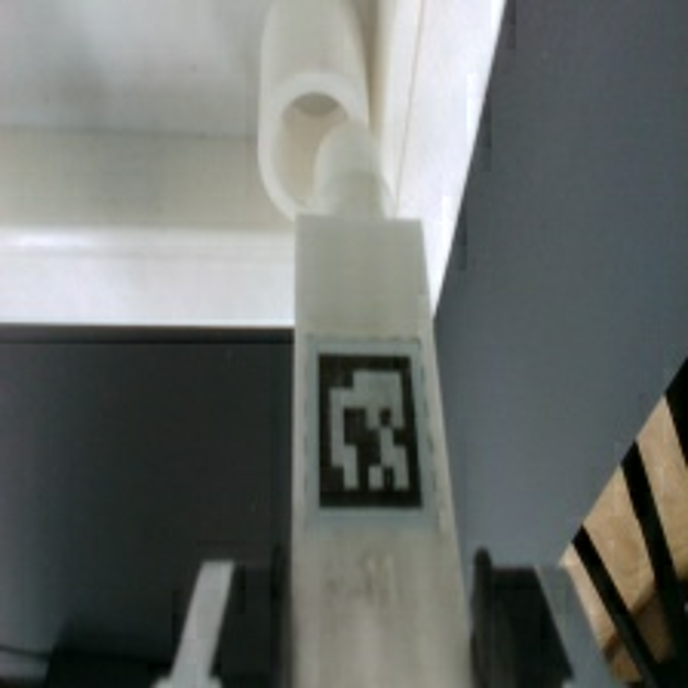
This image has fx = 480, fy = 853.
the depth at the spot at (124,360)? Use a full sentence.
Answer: From the viewpoint of this photo, the spot at (124,360) is 22.8 cm away.
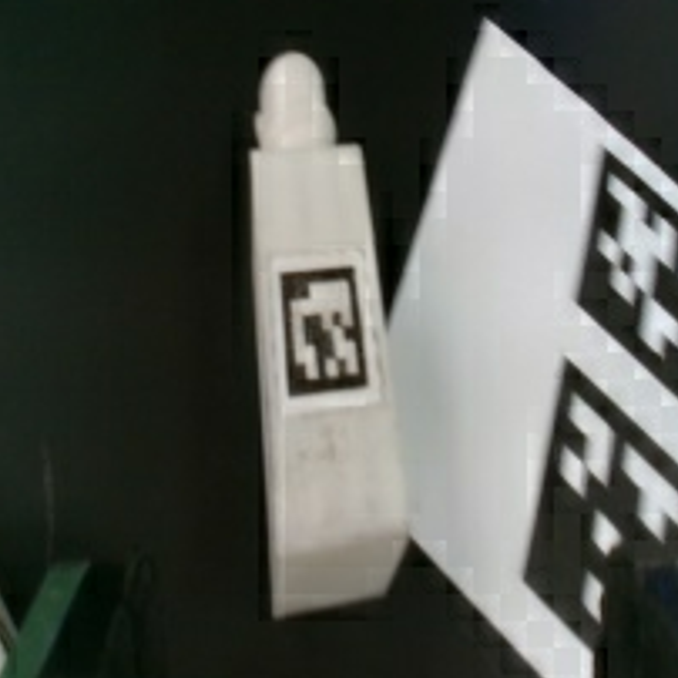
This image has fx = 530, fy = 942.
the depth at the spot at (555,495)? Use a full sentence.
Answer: From the viewpoint of this photo, the spot at (555,495) is 16.1 cm away.
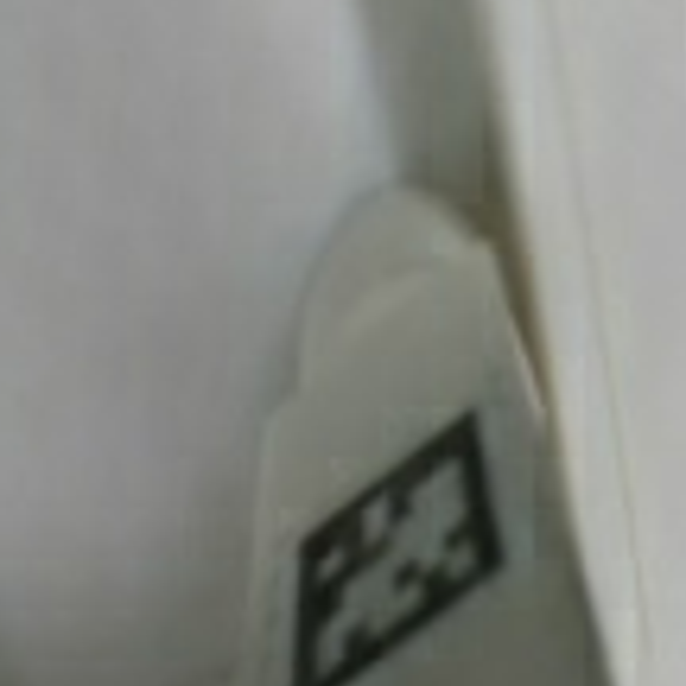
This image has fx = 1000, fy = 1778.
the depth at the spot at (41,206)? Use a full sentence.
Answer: From the viewpoint of this photo, the spot at (41,206) is 15.1 cm away.
